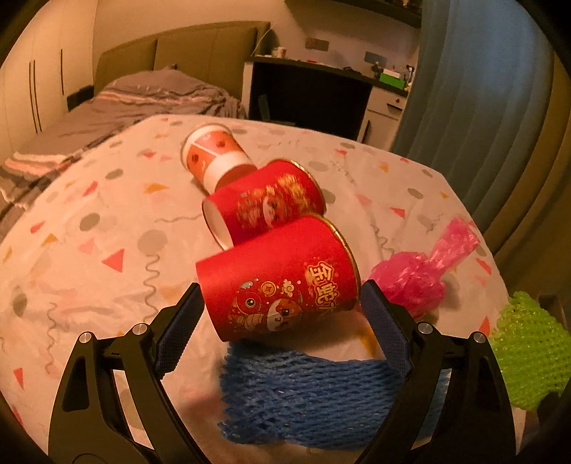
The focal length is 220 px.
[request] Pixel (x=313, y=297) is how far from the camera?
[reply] About 10.9 cm.
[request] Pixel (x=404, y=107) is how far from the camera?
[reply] About 91.3 cm.
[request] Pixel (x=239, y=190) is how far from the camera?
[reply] About 16.0 cm.
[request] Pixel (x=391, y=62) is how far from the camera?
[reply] About 114.6 cm.
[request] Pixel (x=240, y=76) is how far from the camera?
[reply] About 119.2 cm.
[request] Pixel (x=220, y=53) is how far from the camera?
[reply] About 110.3 cm.
